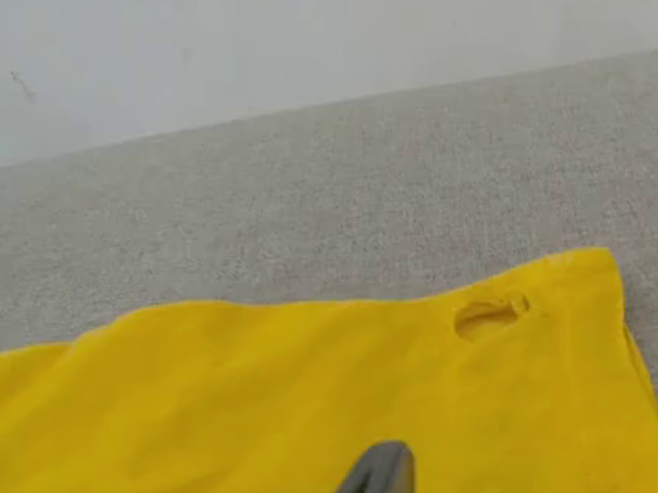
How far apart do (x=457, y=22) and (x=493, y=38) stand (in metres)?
0.03

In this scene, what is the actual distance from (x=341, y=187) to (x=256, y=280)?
0.06 metres

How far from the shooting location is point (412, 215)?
25.8cm

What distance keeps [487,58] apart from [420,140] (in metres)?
0.24

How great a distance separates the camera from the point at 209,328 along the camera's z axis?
206 millimetres

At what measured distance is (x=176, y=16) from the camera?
1.789 feet

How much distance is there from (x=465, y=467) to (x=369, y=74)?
42.2 centimetres

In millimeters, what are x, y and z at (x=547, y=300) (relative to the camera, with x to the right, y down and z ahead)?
(52, 12, 185)

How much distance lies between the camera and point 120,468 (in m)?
0.18

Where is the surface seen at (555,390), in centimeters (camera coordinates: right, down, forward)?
(4.8, 3.1, 16.3)

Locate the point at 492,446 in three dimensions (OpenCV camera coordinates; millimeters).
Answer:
(32, 41, 157)

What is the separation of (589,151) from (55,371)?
0.591 ft

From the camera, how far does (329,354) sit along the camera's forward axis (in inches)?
7.44

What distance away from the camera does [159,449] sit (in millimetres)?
183

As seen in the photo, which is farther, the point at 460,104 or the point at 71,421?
the point at 460,104

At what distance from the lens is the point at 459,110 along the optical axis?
1.125 feet

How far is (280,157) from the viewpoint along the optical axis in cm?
33.6

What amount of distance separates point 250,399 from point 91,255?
12.4cm

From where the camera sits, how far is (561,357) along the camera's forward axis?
0.17 m
